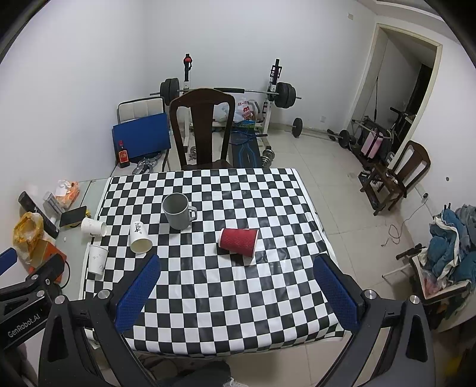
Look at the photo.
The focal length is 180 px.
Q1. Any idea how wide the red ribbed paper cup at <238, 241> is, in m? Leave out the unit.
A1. 0.071

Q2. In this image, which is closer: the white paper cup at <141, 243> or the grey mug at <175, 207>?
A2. white paper cup

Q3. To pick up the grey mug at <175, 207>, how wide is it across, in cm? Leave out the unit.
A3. 12.4

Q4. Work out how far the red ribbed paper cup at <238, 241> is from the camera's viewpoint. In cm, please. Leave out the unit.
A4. 52.7

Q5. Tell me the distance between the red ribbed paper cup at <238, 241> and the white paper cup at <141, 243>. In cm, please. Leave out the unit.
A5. 30.7

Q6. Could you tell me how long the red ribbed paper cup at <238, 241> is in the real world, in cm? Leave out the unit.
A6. 11.0

